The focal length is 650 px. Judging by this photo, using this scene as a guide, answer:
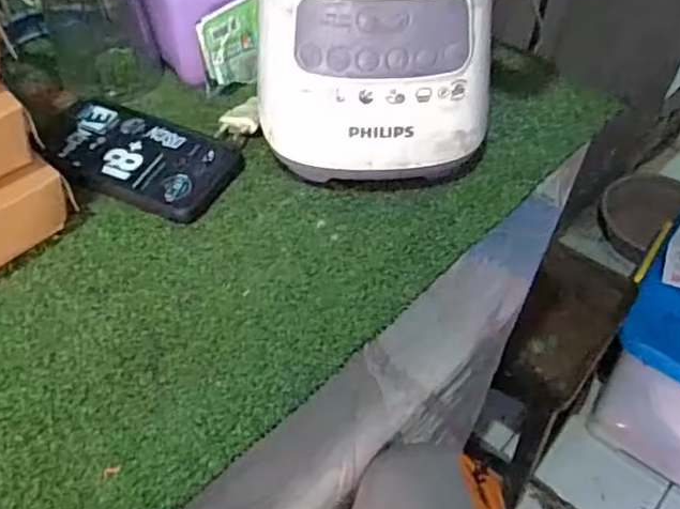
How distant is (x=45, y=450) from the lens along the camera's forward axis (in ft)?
1.083

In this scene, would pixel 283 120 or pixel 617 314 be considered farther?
pixel 617 314

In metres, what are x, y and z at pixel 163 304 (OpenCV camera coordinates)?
(-0.106, 0.030, 0.390)

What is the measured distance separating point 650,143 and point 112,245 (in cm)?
190.8

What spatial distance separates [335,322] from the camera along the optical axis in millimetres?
384

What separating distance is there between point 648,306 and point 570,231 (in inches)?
27.51

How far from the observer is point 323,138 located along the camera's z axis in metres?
0.416

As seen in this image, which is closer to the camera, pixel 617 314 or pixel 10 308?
pixel 10 308

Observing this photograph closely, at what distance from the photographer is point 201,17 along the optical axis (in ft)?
1.572

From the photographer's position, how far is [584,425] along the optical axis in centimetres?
138.5

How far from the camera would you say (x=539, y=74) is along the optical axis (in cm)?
53.5

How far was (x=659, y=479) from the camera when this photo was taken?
1335mm

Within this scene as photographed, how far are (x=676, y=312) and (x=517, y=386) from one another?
1.102ft

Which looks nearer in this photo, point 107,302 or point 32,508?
point 32,508

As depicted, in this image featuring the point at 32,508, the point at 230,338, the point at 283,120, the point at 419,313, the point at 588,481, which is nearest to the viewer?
the point at 32,508

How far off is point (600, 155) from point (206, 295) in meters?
1.644

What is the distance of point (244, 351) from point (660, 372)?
3.343 feet

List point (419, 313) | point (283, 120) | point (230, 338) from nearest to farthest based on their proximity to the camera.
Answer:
1. point (230, 338)
2. point (283, 120)
3. point (419, 313)

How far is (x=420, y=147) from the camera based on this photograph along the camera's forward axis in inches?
16.41

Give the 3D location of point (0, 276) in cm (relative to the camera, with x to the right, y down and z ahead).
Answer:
(-21.0, 1.4, 40.2)

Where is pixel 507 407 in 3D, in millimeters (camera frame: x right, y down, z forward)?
(364, 335, 1395)

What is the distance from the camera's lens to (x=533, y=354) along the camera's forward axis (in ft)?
3.244

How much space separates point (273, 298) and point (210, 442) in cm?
9.6
